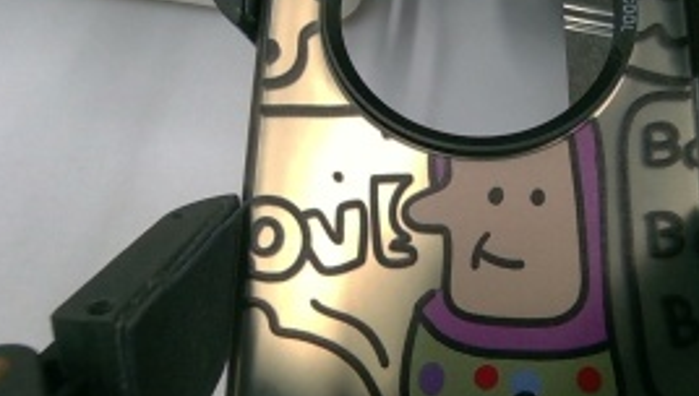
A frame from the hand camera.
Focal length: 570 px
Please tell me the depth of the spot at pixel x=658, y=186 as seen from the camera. 0.084 metres.
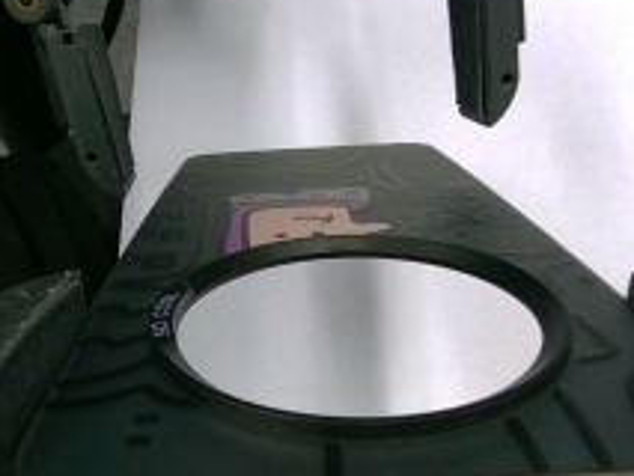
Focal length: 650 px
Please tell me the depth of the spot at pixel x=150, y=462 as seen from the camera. 0.064 metres.
